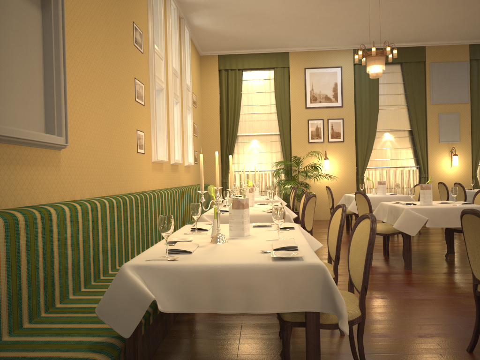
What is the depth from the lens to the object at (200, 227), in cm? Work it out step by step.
Edges: (191, 226), (212, 227)
Real size across the view ≈ 17.3 cm
Size in the image = √((212 - 191)² + (227 - 226)²) = 21 px
Focal length ≈ 420 px
Distance from the camera = focal length × real size / size in the image = 420 × 17.3 / 21 = 346.0 cm
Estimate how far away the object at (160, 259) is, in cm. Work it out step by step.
Edges: (145, 260), (178, 257)
Real size across the view ≈ 17.3 cm
Size in the image = √((178 - 145)² + (260 - 257)²) = 33 px
Distance from the camera = focal length × real size / size in the image = 420 × 17.3 / 33 = 220.2 cm
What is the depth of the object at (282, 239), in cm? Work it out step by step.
Edges: (266, 240), (293, 239)
Real size across the view ≈ 18.0 cm
Size in the image = √((293 - 266)² + (240 - 239)²) = 27 px
Distance from the camera = focal length × real size / size in the image = 420 × 18.0 / 27 = 280.0 cm
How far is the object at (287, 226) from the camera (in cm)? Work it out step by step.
Edges: (281, 224), (295, 224)
Real size across the view ≈ 11.8 cm
Size in the image = 295 - 281 = 14 px
Distance from the camera = focal length × real size / size in the image = 420 × 11.8 / 14 = 354.0 cm
